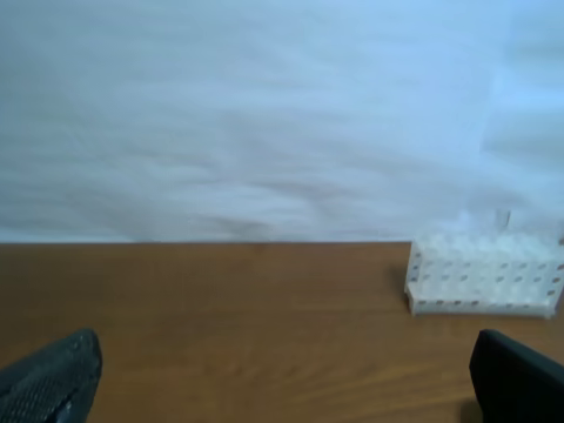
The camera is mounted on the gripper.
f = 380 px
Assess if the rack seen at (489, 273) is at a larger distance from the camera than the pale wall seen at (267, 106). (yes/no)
No.
